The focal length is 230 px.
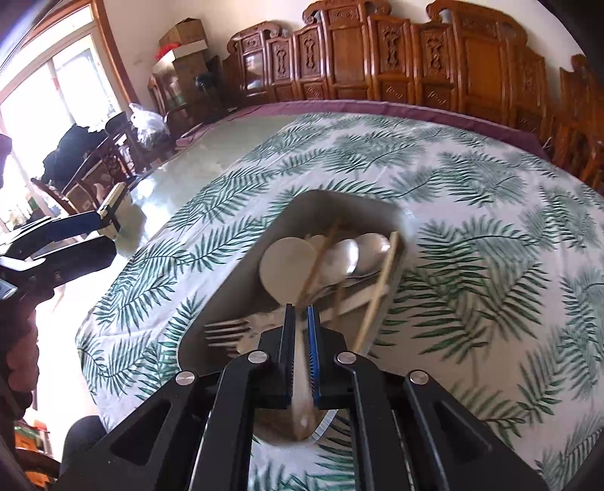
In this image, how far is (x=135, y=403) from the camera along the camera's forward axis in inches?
6.53

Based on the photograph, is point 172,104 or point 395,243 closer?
point 395,243

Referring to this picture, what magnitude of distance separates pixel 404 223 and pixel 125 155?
5.619ft

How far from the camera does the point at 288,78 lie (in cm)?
114.4

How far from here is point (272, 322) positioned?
0.187 metres

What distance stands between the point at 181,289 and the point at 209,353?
5.04 inches

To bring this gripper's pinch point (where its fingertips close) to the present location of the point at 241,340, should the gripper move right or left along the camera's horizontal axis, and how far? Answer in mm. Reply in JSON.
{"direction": "left", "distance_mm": 49}

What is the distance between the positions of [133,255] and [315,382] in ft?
1.340

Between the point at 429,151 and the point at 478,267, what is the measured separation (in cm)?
25.5

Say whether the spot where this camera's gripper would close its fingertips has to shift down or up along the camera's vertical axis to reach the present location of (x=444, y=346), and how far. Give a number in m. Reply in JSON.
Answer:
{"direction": "down", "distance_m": 0.039}

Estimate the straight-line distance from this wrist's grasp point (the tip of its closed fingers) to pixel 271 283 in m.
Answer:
0.078

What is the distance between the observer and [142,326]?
0.235m

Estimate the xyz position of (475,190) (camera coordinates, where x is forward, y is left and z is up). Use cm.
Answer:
(25.8, -25.4, 9.3)

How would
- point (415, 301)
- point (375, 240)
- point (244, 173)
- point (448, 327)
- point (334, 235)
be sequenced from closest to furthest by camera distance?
point (448, 327) < point (415, 301) < point (375, 240) < point (334, 235) < point (244, 173)

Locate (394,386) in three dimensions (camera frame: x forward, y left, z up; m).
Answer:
(0.066, -0.032, -0.045)

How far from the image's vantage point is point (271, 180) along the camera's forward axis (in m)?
0.370

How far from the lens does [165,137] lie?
1.336 meters

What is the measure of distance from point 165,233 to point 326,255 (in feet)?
0.979

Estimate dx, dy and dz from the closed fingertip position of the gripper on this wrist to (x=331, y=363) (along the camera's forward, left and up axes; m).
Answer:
(-0.053, -0.010, -0.002)

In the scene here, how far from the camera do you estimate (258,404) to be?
63 millimetres

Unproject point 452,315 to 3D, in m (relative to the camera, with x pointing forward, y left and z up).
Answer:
(0.169, -0.134, -0.053)

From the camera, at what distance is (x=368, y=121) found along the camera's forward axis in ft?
1.552

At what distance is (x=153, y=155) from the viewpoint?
1.319 metres

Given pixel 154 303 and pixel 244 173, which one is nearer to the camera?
pixel 154 303

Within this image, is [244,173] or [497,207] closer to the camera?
[497,207]

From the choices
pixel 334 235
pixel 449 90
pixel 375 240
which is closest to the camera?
pixel 375 240

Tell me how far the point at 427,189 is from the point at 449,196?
0.112 ft
